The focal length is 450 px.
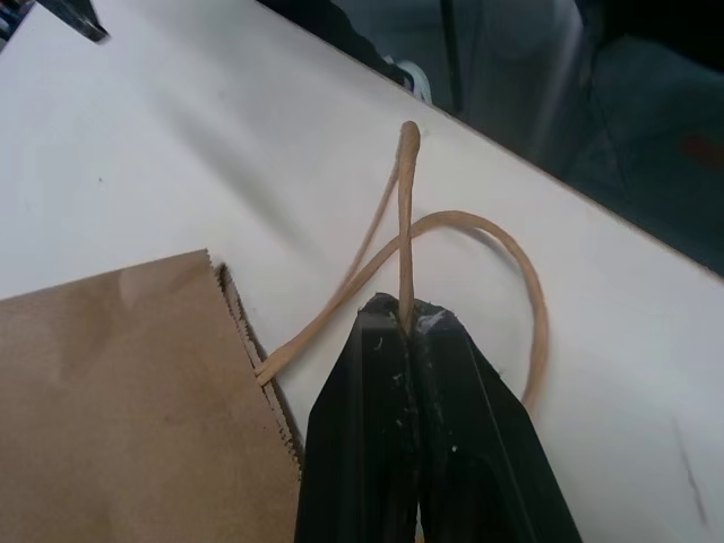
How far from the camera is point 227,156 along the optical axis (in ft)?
0.71

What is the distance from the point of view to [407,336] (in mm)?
80

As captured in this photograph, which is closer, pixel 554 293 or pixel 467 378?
pixel 467 378

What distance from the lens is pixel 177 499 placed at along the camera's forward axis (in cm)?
12.4

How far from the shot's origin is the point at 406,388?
67 millimetres

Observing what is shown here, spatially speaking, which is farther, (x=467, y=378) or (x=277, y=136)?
(x=277, y=136)

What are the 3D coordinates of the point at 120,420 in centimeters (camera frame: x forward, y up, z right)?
(13.3, -4.4, -7.2)

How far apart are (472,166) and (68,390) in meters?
0.15

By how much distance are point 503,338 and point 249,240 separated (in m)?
0.11

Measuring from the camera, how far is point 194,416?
13.3 cm

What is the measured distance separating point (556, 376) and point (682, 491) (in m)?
0.04

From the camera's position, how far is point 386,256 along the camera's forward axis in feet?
0.49

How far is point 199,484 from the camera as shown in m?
0.12

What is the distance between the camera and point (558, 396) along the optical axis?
0.12 metres

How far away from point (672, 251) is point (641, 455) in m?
0.05

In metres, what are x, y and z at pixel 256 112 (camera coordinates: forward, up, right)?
(0.217, 0.078, -0.051)

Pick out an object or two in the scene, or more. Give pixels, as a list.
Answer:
- cord (406, 231)

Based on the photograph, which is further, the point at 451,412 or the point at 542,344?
the point at 542,344
